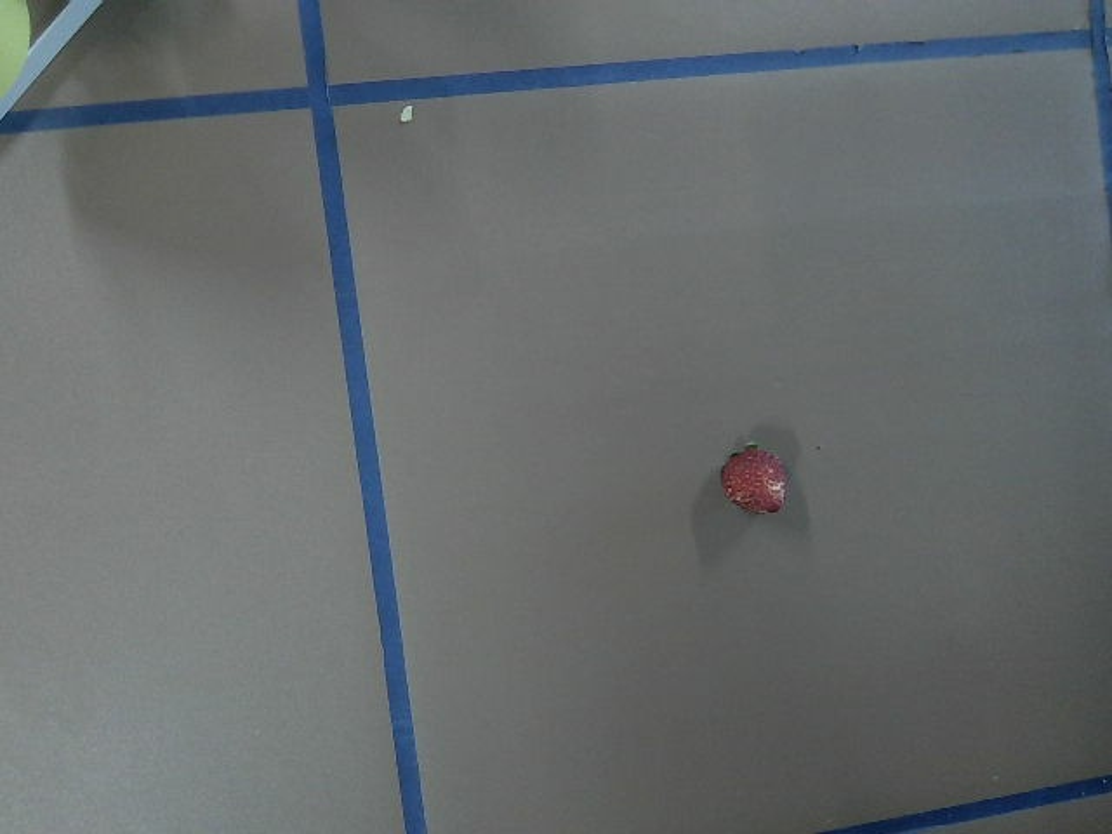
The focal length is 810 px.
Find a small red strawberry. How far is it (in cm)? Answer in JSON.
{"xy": [754, 476], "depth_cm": 37.7}
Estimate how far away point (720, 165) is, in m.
0.399
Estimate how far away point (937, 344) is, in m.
0.415
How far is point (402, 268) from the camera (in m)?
0.383
